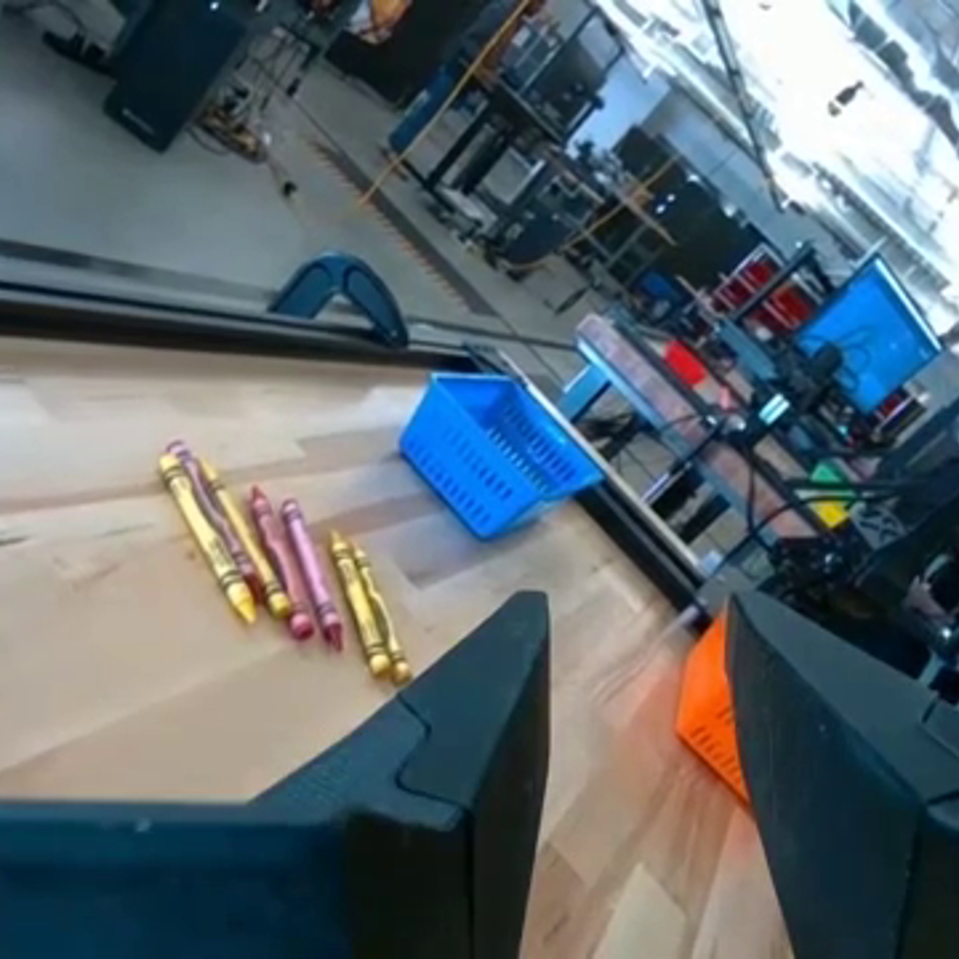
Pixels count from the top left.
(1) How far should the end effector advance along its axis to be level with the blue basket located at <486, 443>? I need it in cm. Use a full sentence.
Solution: The blue basket located at <486, 443> lies ahead of the gripper tips, along the gripper axis, by 42.8 cm.
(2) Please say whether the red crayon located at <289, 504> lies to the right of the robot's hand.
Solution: No
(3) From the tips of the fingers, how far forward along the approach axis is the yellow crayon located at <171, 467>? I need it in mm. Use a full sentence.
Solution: To be level with the yellow crayon located at <171, 467>, the gripper must still advance 263 mm.
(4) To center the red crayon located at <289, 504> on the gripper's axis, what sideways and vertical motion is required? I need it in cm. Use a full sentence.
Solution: To center the red crayon located at <289, 504> on the tool axis, the gripper moves 15.0 cm left and 9.7 cm down.
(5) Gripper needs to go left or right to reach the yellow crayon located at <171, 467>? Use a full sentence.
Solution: The yellow crayon located at <171, 467> is positioned to the gripper's left.
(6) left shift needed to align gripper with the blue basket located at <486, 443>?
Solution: Yes
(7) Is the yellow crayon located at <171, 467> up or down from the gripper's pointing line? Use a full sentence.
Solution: In gripper coordinates, pointing straight at the yellow crayon located at <171, 467> requires the gripper to move down.
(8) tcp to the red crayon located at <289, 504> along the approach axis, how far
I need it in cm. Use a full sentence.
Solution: The gripper's remaining advance to be level with the red crayon located at <289, 504> is 29.8 cm.
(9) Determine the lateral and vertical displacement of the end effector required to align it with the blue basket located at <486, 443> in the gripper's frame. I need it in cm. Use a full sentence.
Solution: Aligning the claw with the blue basket located at <486, 443> in the gripper's frame takes 6.5 cm left and 10.5 cm down.
